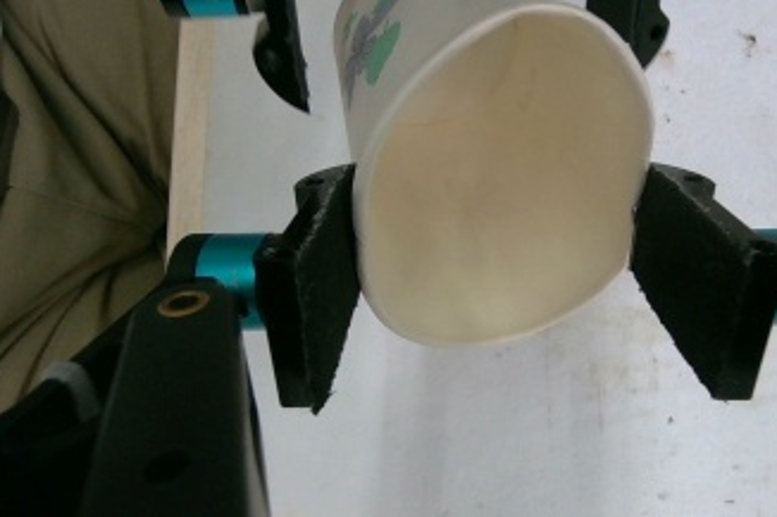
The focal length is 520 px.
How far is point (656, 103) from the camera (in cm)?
25.1
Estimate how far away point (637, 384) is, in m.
0.23
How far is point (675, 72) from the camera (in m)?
0.26
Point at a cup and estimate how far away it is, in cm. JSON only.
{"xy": [496, 98], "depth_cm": 14.5}
